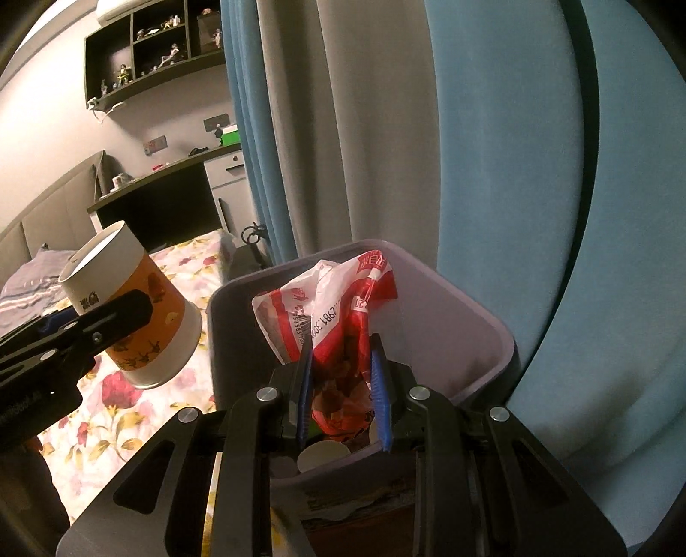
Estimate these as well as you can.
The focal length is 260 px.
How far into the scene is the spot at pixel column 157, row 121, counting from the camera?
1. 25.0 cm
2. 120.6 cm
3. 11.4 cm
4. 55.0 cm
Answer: 2
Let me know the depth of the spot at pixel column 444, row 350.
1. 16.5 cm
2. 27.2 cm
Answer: 2
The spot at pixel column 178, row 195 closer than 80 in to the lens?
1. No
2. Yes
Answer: 2
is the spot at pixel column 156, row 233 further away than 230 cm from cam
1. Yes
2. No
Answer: 2
